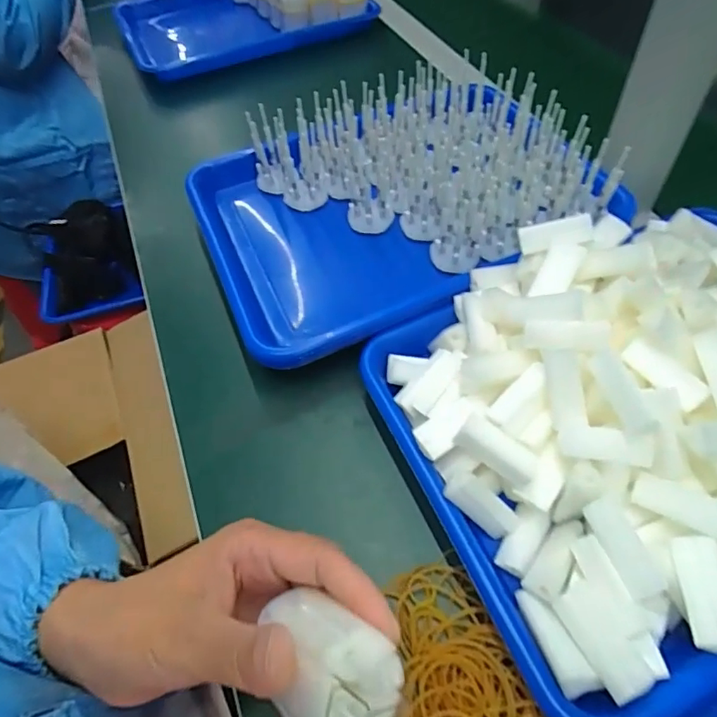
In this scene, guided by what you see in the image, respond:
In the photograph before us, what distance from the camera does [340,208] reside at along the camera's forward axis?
46.1 cm

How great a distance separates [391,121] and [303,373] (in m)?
0.251

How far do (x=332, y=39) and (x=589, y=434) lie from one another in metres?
0.644

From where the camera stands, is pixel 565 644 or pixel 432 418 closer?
pixel 565 644

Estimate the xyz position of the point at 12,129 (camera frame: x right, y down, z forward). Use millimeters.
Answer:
(-582, -388, 857)

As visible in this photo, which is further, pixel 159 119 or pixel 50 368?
pixel 159 119

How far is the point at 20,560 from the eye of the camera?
25.5 centimetres

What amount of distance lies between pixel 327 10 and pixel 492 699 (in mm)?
750

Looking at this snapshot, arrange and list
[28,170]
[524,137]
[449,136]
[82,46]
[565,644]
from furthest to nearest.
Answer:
1. [82,46]
2. [28,170]
3. [449,136]
4. [524,137]
5. [565,644]

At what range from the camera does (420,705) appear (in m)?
0.266

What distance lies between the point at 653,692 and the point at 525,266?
230 millimetres

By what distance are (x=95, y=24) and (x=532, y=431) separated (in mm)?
874

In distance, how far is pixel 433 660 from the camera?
27.6cm

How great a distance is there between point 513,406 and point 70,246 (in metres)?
0.788

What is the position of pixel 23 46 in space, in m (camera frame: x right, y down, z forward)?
(-0.499, -0.468, 0.747)

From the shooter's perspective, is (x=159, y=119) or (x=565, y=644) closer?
(x=565, y=644)

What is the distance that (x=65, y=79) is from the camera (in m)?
0.870

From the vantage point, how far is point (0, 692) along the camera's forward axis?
0.216 metres

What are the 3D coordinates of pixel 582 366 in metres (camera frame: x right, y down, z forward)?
(0.128, 0.003, 0.296)

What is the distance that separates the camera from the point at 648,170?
42.8 cm

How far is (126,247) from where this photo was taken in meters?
0.823

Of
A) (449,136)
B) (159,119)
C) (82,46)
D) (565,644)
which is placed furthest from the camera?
(82,46)

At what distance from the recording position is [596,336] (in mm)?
290
